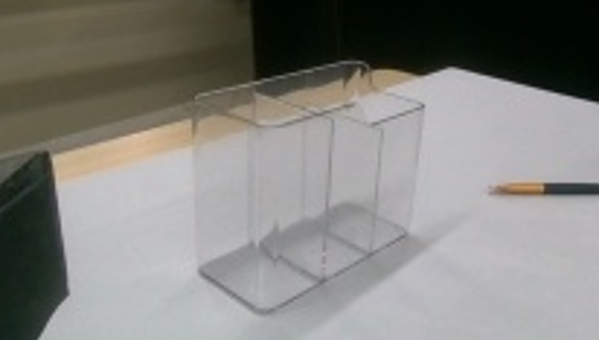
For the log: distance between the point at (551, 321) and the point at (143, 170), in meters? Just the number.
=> 0.298
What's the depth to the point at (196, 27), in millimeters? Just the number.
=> 1862
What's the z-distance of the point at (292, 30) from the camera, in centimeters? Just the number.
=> 160.0
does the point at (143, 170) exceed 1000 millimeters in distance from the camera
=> Nope
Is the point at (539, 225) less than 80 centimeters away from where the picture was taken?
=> Yep
